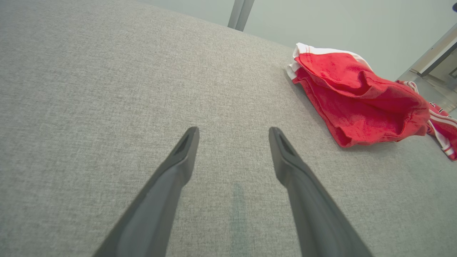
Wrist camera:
**Question:** Measure the garment at x=372, y=110 for me, longest side. I need it in millimetres. Leave out the unit.
**Answer:** 173

**Question:** Let me know the depth of the fabric at x=124, y=71. I need it in millimetres. Leave out the unit.
**Answer:** 174

